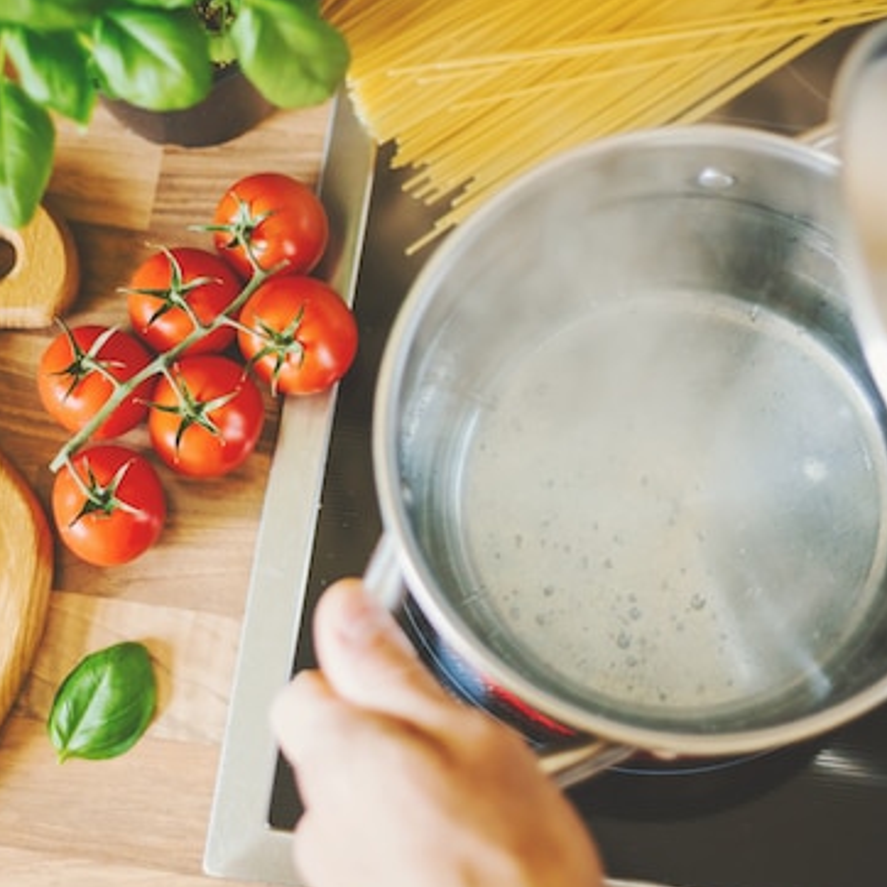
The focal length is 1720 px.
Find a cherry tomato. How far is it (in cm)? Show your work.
Position in the image: (297, 334)
Edge pixels: (263, 283), (334, 383)
Size in pixels = sqrt((334 - 263)**2 + (383 - 283)**2) = 123 px
Real size ~ 4.9 cm
Distance = focal length * real size / size in pixels = 1720 * 4.9 / 123 = 68.5 cm
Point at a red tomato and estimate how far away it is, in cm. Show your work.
Position in the image: (207, 415)
Edge pixels: (189, 476), (221, 356)
Size in pixels = sqrt((221 - 189)**2 + (476 - 356)**2) = 124 px
Real size ~ 4.9 cm
Distance = focal length * real size / size in pixels = 1720 * 4.9 / 124 = 68.0 cm
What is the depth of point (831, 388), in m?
0.73
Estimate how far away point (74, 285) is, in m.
0.72
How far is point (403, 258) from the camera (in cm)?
72.4
